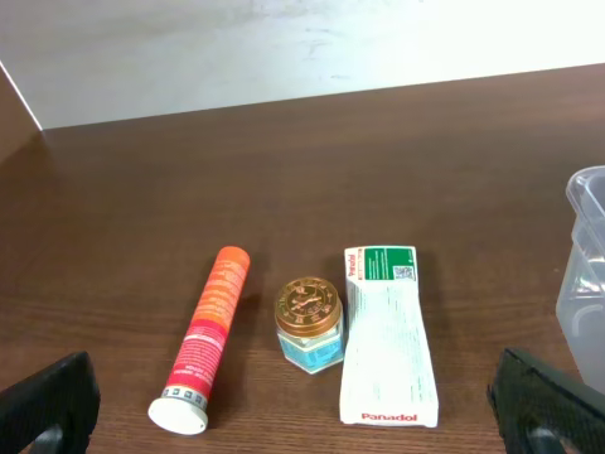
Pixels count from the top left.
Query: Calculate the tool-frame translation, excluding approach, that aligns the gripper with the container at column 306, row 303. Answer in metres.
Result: 0.006 metres to the right, 0.075 metres down
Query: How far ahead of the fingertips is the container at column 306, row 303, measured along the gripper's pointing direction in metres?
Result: roughly 0.128 metres
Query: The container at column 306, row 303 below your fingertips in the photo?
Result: no
